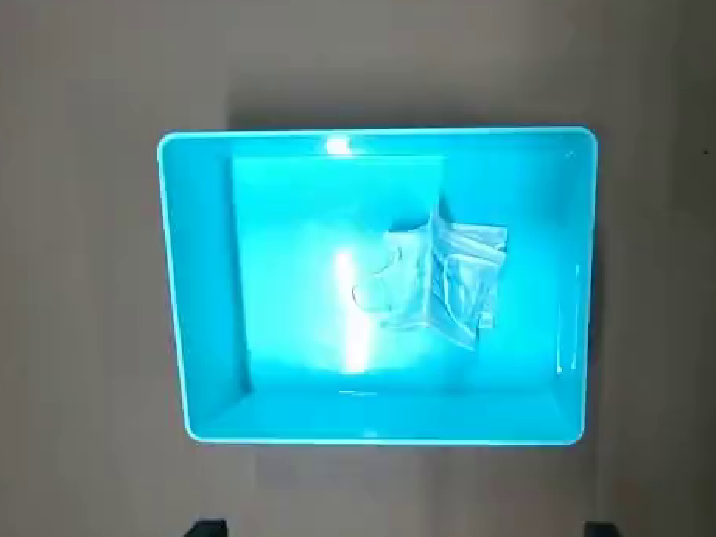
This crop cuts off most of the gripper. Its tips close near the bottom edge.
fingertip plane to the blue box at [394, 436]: 0.32m
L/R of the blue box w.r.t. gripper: Left
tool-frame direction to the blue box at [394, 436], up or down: Down
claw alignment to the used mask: Right: 0.01m, up: 0.06m
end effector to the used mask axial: 0.39m
